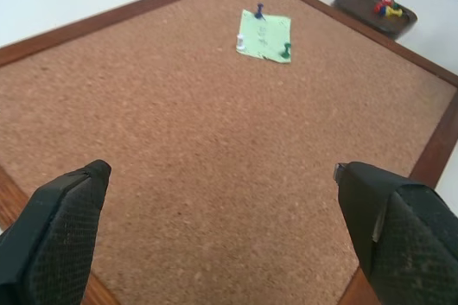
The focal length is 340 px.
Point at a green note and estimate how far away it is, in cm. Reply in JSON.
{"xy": [266, 34], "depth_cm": 32.4}
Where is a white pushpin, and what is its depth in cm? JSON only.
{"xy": [239, 37], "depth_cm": 31.0}
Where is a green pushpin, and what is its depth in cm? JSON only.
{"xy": [285, 54], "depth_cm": 30.8}
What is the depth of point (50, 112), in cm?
21.9
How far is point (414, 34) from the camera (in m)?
0.399
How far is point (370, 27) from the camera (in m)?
0.386
